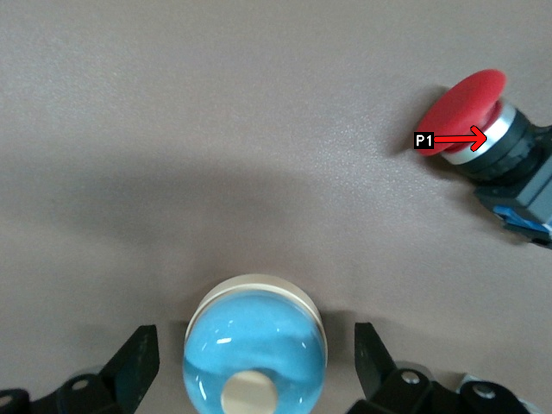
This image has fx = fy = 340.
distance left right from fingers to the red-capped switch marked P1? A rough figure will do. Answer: right 8cm
